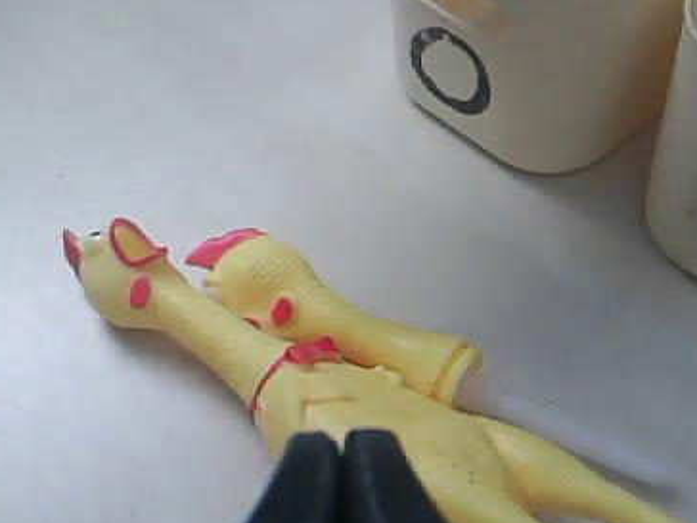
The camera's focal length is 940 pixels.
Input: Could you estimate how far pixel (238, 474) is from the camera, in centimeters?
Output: Close to 45.1 cm.
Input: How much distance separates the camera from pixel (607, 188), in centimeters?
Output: The camera is 55.5 cm from pixel (607, 188).
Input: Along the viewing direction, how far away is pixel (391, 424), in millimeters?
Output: Depth: 387 mm.
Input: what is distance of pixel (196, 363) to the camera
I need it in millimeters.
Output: The camera is 491 mm from pixel (196, 363).
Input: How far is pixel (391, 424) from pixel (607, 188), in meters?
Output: Around 0.242 m, point to point.
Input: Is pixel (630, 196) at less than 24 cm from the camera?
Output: No.
